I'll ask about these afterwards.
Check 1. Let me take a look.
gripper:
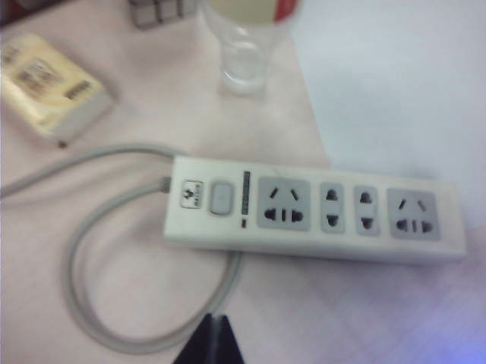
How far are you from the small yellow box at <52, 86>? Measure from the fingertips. 22.5 centimetres
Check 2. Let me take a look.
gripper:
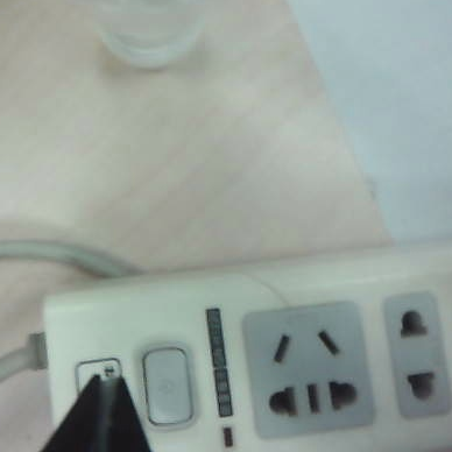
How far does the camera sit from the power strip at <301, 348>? 15.1 centimetres
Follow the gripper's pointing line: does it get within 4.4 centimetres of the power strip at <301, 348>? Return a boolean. false
